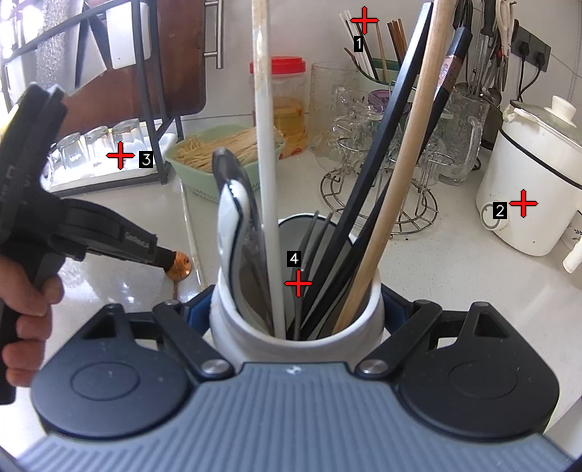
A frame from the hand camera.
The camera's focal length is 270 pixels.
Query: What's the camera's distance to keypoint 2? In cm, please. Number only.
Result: 25.9
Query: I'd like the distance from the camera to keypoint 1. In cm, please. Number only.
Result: 39.5
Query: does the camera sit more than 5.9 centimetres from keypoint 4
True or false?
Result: true
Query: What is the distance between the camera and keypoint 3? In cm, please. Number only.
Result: 39.5
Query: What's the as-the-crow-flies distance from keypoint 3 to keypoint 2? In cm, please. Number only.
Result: 63.3
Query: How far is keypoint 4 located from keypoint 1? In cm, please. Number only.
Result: 52.2
